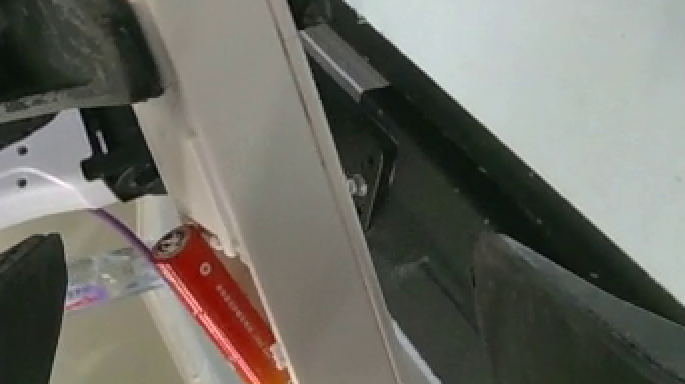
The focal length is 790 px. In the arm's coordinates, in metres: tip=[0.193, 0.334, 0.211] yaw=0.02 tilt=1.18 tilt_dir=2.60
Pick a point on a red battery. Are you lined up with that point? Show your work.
Red battery: pixel (189, 261)
Spot straight below the gripper: (268, 243)
Gap right in the picture ~ 0.003 m
Gap up in the picture ~ 0.002 m
Picture right, in the arm's axes = (cos(yaw), sin(yaw)) = (cos(0.02), sin(0.02)) = (1.000, 0.020)
Picture up, in the arm's axes = (-sin(yaw), cos(yaw)) = (-0.020, 1.000)
Move = gap right * picture right + gap up * picture up = 0.003 * (1.000, 0.020) + 0.002 * (-0.020, 1.000) = (0.003, 0.002) m
New position = tip + move = (0.193, 0.334) + (0.003, 0.002) = (0.196, 0.336) m
Length of the move = sqrt(0.003**2 + 0.002**2) = 0.004 m
Lined up (within 0.02 m)? 0.004 < 0.02, so yes
